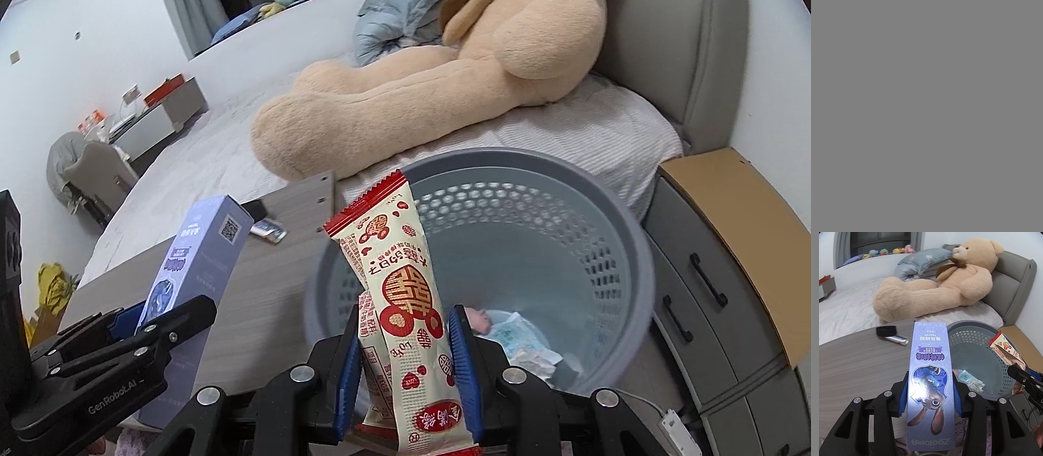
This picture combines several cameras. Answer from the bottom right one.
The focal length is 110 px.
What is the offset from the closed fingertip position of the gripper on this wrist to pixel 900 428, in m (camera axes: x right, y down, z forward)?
(-0.053, 0.106, 0.004)

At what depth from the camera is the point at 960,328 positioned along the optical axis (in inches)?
12.99

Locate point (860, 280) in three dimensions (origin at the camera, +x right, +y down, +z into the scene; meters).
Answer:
(-1.085, -1.000, 1.150)

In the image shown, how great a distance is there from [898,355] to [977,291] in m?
0.525

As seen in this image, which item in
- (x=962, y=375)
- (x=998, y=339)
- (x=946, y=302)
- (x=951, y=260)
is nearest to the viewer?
(x=998, y=339)

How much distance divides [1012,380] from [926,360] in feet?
0.906

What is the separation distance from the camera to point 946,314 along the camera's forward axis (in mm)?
596

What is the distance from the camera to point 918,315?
513 millimetres

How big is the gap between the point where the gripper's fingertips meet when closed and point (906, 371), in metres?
0.103

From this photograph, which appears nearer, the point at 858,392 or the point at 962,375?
the point at 858,392

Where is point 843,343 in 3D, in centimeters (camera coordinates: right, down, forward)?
(-27.1, -0.5, 24.6)

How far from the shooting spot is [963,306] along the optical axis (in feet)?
2.271

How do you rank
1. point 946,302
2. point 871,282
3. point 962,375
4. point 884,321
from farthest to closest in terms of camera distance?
1. point 871,282
2. point 946,302
3. point 884,321
4. point 962,375

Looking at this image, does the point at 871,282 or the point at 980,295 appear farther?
the point at 871,282

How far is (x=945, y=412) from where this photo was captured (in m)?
0.078

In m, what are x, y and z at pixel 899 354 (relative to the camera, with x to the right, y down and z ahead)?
(-0.076, 0.025, 0.244)

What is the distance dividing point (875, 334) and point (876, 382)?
0.156m

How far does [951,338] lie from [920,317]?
0.896ft

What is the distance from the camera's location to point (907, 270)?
86.9 cm

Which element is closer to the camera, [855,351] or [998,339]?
[998,339]

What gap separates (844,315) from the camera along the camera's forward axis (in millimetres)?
520

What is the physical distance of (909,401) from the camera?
0.083 metres

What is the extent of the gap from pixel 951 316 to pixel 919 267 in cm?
66.6

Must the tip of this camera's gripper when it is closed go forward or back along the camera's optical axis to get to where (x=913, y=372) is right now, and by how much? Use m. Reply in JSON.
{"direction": "back", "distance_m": 0.029}

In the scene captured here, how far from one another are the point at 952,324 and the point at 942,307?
29.8 cm

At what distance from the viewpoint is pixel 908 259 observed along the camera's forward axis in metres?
0.933

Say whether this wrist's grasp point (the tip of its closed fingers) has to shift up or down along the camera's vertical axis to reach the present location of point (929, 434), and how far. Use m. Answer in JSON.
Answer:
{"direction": "down", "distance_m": 0.037}
